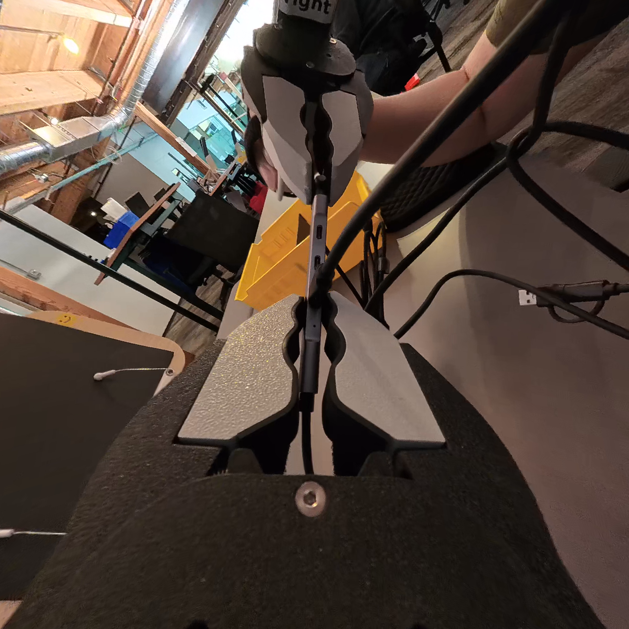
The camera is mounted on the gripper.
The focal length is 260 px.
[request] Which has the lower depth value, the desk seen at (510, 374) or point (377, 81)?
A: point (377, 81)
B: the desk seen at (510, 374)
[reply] B
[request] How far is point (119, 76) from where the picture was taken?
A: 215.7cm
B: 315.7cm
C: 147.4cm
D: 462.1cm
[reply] D
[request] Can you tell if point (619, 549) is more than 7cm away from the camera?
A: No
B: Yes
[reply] B
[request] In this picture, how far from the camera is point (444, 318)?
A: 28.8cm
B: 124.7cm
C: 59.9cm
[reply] A
